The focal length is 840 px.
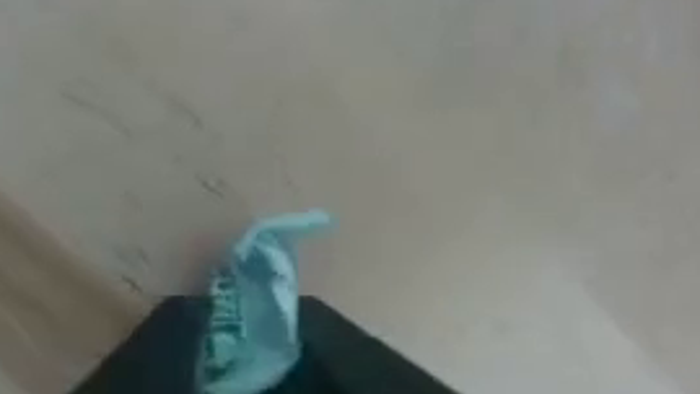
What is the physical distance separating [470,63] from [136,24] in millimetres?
40

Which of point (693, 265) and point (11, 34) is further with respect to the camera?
point (693, 265)

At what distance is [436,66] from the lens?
0.340 ft

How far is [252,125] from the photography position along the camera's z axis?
0.329ft

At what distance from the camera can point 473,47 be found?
10.4cm

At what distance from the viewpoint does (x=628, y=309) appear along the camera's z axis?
0.401ft

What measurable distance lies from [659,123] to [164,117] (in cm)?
6.1

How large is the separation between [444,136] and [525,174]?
0.039ft

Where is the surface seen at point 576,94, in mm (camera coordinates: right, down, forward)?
(27, -12, 109)

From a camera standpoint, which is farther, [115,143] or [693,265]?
[693,265]

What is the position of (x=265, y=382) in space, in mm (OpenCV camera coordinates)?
(-10, 22, 101)

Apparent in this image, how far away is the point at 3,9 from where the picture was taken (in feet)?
0.290

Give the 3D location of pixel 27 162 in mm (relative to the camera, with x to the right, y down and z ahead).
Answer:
(-38, -4, 95)

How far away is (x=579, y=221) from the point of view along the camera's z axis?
0.379ft

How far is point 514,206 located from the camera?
113 mm

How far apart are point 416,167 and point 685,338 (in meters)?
0.047

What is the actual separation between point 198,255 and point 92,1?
0.110 ft

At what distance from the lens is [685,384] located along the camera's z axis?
129 millimetres

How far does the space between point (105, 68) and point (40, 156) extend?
0.043ft

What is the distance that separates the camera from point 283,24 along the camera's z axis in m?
0.097
